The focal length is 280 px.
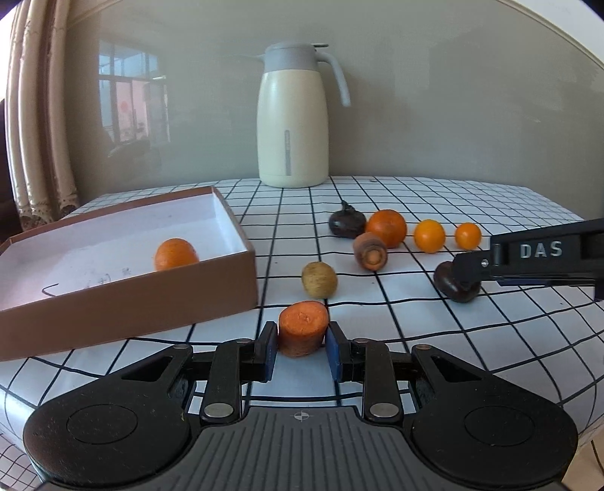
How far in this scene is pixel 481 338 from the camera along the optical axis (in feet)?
0.531

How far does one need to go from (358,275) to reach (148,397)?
203mm

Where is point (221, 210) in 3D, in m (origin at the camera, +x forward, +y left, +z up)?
(0.308, 0.092, 0.057)

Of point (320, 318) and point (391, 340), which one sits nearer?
point (320, 318)

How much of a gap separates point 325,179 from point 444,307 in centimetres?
38.5

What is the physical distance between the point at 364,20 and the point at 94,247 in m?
0.655

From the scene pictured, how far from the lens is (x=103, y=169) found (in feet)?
1.846

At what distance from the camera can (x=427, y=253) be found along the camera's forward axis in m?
0.273

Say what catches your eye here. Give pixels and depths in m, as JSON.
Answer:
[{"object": "small tan round fruit", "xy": [319, 279], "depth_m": 0.199}, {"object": "carrot stub", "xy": [370, 252], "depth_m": 0.233}, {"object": "cream jug", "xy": [292, 120], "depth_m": 0.434}, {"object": "brown cardboard box", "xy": [131, 309], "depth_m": 0.161}]

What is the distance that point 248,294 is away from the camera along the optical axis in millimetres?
195

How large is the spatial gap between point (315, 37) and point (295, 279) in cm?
53.1

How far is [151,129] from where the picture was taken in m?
0.534

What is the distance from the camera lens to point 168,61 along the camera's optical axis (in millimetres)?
463

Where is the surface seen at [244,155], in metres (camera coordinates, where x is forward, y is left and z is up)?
(0.575, 0.125, 0.227)

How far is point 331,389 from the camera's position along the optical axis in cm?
14.0

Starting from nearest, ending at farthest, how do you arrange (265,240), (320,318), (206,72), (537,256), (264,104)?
(537,256) → (320,318) → (265,240) → (264,104) → (206,72)

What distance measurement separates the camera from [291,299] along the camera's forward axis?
21.2cm

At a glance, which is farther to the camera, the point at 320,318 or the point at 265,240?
the point at 265,240
